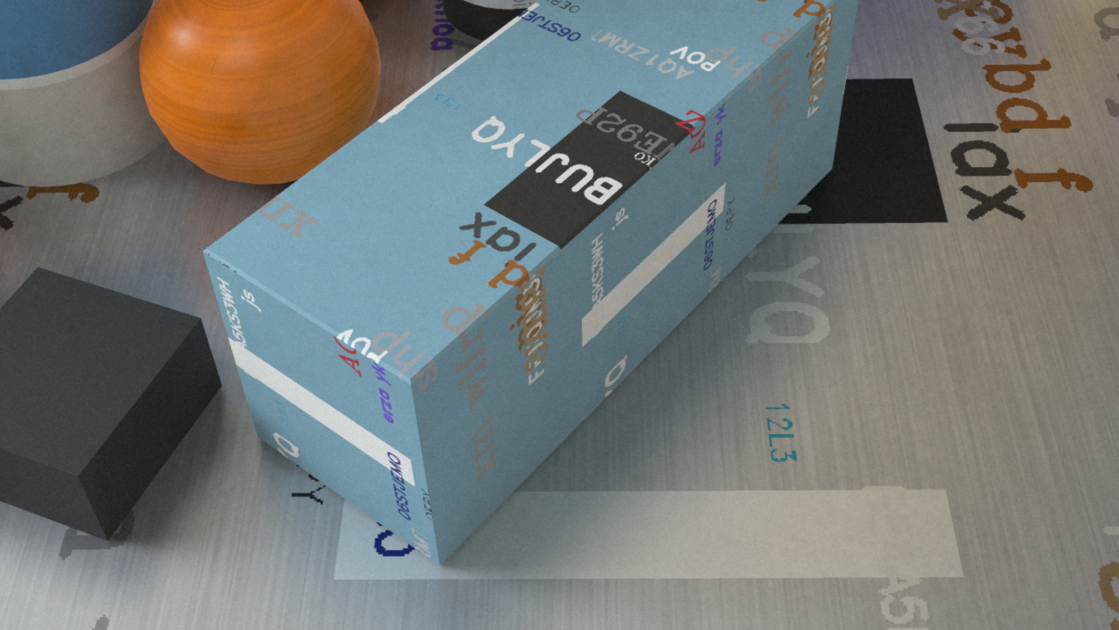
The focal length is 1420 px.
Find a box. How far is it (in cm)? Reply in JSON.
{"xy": [521, 242], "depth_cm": 33.6}
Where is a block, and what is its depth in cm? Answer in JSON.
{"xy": [93, 397], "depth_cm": 36.6}
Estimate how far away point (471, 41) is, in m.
0.51
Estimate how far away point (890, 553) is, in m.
0.36
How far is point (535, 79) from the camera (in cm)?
37.7
